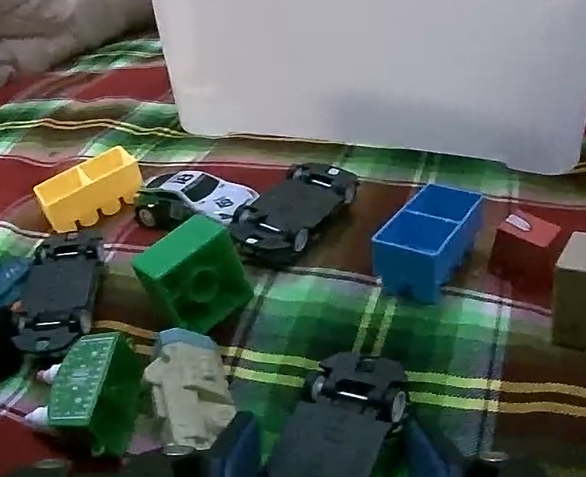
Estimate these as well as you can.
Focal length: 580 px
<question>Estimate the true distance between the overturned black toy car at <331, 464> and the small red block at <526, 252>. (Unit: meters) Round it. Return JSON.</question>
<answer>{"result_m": 0.11}</answer>
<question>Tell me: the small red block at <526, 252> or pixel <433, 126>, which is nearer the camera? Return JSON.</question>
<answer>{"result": "small red block at <526, 252>"}</answer>
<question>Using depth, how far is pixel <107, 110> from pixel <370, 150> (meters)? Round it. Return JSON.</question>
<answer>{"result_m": 0.21}</answer>
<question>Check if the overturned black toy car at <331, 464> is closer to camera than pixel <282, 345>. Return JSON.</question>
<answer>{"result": true}</answer>
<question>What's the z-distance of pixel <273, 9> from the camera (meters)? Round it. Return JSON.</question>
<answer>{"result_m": 0.29}</answer>
